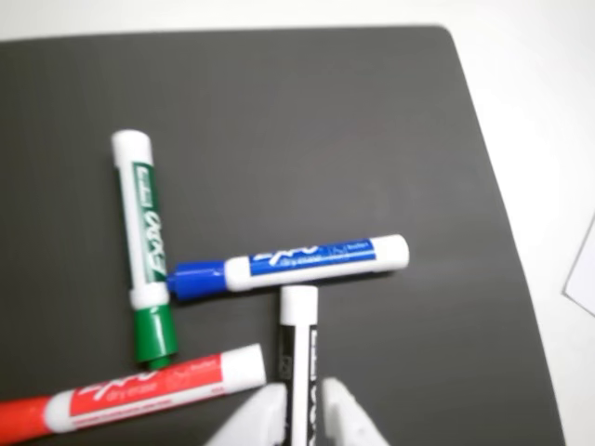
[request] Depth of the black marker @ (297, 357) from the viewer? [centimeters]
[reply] Approximately 15.0 cm.
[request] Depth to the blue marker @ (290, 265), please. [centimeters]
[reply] Approximately 15.8 cm.
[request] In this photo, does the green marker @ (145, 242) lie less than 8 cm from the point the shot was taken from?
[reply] No.
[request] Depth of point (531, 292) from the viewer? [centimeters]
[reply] Approximately 18.5 cm.
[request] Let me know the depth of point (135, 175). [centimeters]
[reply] Approximately 16.4 cm.
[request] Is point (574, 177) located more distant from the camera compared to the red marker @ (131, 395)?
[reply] Yes.
